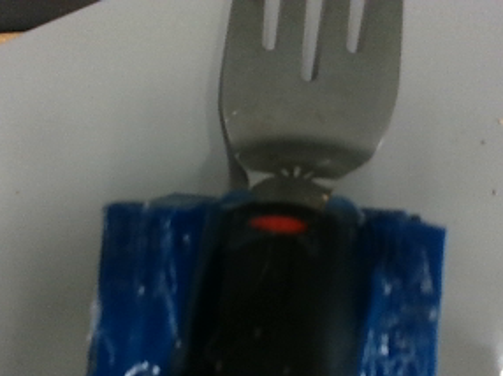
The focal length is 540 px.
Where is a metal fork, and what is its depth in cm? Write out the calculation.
Pixel: (305, 88)
Endpoints: (220, 103), (394, 103)
Span in the image = 394 - 220 = 174 px
Physical span ≈ 4.2 cm
Distance = focal length * physical span / span in the image = 540 * 4.2 / 174 = 13.0 cm
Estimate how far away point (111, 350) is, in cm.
7.7
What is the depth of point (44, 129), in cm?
13.8
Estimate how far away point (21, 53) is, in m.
0.144
